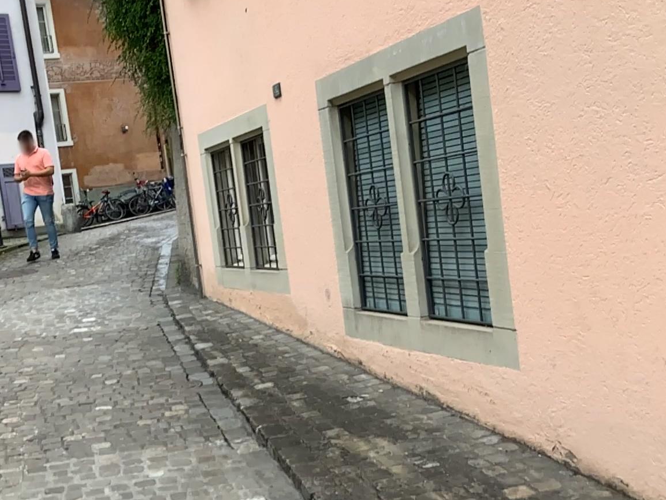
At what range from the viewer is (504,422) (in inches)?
151

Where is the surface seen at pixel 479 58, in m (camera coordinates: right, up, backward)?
(0.55, 0.73, -3.64)

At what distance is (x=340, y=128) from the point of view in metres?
5.02

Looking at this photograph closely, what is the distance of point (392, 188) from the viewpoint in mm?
4541

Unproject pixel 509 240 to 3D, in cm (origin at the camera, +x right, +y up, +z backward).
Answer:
(66, 3, -357)

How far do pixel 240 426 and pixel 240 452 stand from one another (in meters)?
0.35

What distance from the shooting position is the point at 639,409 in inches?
122

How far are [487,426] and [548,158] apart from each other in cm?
127

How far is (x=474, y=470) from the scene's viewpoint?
11.7 feet

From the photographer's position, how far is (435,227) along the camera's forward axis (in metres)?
4.22

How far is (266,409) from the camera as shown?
4646 mm

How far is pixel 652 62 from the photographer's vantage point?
9.33ft

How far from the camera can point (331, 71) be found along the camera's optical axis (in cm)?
482

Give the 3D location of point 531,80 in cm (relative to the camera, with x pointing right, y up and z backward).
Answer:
(69, 59, -335)
